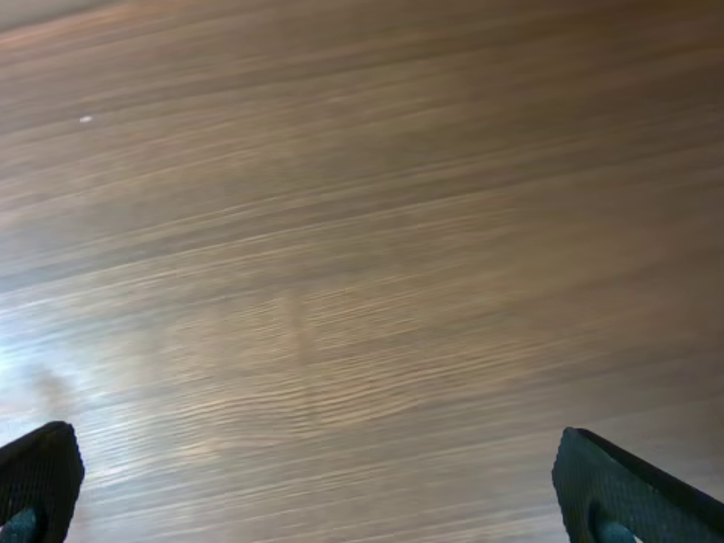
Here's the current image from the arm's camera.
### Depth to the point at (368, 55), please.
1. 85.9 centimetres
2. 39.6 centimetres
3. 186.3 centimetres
2

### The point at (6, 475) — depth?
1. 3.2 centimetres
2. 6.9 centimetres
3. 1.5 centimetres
2

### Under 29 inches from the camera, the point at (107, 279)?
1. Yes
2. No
1

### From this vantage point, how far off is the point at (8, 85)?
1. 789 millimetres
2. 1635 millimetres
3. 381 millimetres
3

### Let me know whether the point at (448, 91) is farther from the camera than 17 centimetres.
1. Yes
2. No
1

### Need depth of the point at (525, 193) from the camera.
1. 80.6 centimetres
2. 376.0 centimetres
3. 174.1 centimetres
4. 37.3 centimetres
4

